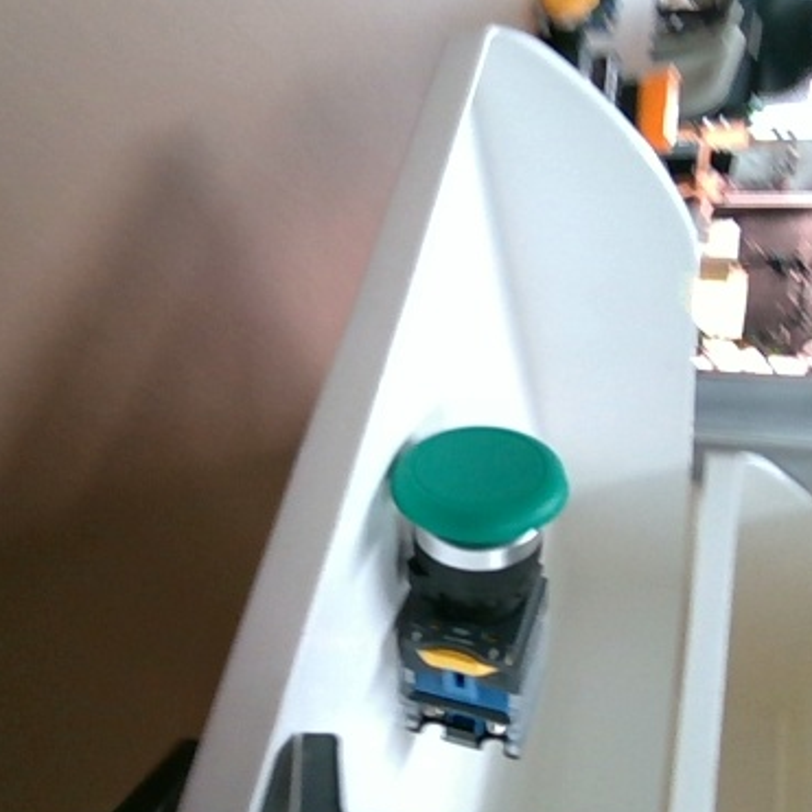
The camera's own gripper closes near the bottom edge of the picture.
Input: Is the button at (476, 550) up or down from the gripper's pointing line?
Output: You'd move up.
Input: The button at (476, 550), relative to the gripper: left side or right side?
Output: Easy: right.
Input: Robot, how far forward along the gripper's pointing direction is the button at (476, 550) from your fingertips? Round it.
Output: 4 centimeters along the approach axis.
